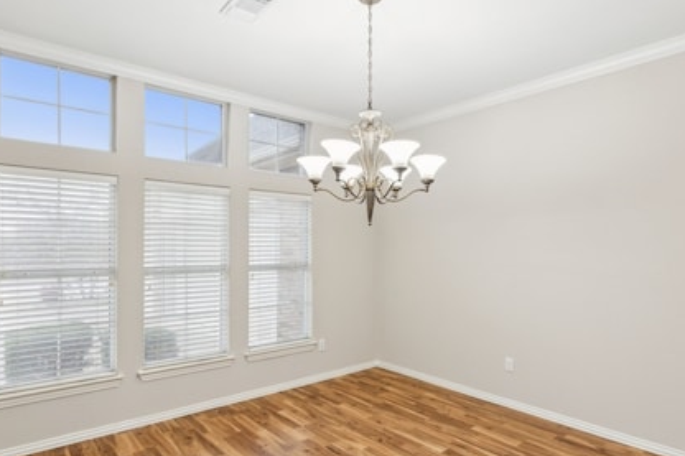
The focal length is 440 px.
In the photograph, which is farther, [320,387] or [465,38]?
[320,387]

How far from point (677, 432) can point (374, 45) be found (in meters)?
3.42

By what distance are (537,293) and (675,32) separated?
6.96 feet

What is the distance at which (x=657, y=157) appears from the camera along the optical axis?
3.03m

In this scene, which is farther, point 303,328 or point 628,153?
point 303,328

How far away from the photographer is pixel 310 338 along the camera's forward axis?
4.72 meters

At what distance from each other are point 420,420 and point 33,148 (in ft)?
11.7

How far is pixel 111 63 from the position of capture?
3.59 m

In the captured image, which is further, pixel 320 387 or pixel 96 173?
pixel 320 387

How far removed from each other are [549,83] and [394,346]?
316 centimetres

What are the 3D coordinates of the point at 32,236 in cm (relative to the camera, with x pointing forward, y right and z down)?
(329, -217, 7)

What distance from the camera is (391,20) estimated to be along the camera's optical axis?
9.34 ft

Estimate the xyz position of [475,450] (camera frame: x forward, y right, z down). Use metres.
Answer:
(3.06, 0.96, 1.60)

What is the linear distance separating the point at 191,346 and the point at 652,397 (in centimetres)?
368

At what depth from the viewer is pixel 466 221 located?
4.34m

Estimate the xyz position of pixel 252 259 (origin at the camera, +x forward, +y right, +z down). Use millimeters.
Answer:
(4370, -855, 312)

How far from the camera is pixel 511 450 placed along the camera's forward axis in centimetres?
305

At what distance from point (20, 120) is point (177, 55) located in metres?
1.18

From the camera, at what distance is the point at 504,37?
3001 mm

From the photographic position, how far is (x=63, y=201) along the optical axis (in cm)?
341

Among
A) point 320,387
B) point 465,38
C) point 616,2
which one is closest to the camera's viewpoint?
point 616,2

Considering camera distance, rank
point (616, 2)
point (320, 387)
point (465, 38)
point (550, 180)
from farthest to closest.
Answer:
point (320, 387) → point (550, 180) → point (465, 38) → point (616, 2)

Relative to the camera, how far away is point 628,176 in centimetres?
318
